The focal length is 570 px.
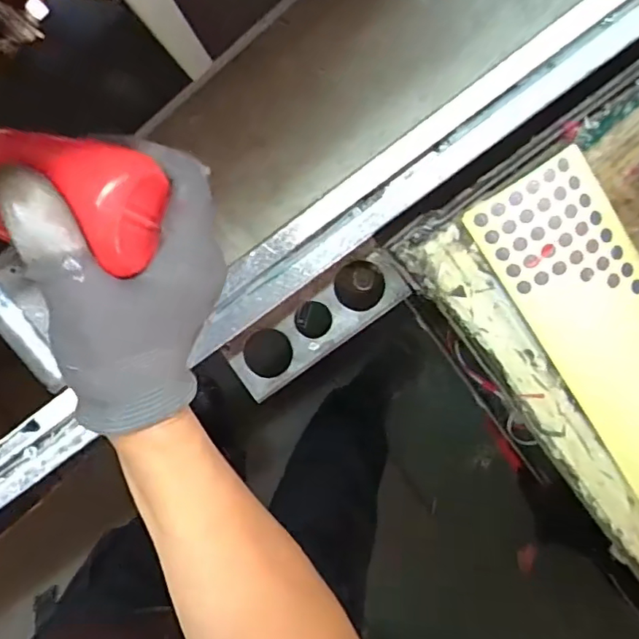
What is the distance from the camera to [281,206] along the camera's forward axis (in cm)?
37.9

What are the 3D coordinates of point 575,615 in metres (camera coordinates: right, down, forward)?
(0.505, 0.583, 1.113)

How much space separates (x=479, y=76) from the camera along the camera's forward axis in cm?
36.8

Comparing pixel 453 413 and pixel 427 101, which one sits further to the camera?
pixel 453 413

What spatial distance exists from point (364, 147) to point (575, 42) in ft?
0.49

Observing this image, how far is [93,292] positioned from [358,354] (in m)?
0.93

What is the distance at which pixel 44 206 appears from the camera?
0.650 feet

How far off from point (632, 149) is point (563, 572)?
3.248 ft

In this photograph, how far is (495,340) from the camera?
0.37m

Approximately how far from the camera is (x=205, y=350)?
39.4cm

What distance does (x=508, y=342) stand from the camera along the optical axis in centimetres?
37.2

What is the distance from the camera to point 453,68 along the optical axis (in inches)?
14.42

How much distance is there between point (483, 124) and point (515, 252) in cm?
8.9

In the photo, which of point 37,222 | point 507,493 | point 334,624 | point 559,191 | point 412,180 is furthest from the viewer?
point 507,493

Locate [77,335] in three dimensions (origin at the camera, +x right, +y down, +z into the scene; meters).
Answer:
(-0.093, 0.006, 0.218)

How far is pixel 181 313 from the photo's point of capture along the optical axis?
238mm

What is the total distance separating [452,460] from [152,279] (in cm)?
112.0

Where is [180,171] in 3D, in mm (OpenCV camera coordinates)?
(-58, -61, 235)

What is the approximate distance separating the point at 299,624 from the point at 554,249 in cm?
25.9

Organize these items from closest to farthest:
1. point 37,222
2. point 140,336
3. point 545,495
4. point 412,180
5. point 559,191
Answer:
point 37,222 < point 140,336 < point 559,191 < point 412,180 < point 545,495

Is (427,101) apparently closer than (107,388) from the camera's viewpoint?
No

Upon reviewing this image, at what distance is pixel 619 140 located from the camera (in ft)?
1.16

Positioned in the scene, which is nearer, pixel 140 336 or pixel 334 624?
pixel 140 336
